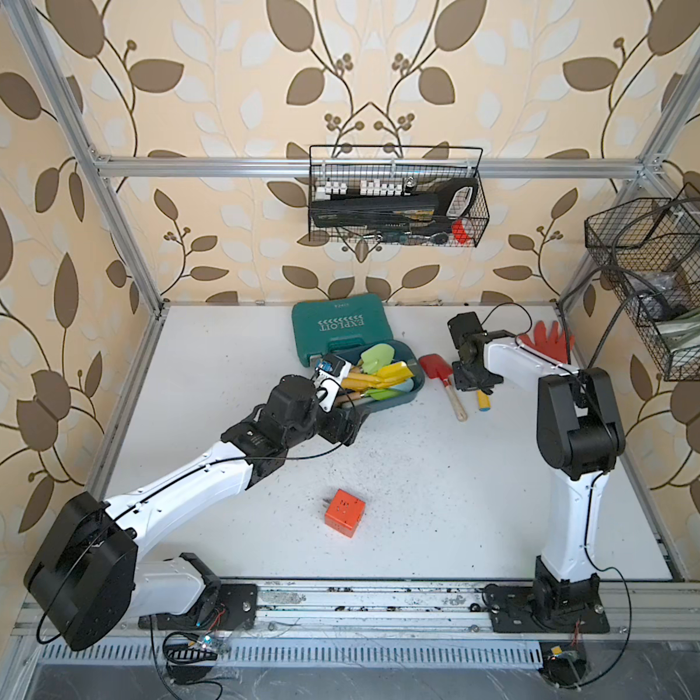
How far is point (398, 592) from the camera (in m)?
0.781
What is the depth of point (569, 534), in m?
0.615
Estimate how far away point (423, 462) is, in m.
0.930
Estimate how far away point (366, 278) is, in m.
1.201
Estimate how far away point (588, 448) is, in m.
0.563
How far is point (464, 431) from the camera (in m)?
0.980
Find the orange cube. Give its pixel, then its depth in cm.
(345, 512), 80.8 cm
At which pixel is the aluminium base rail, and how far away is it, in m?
(381, 608), 0.765 m
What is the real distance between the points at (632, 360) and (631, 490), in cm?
30.2
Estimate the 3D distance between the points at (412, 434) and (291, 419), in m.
0.426
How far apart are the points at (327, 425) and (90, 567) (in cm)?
39.5
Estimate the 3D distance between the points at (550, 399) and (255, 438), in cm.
40.7
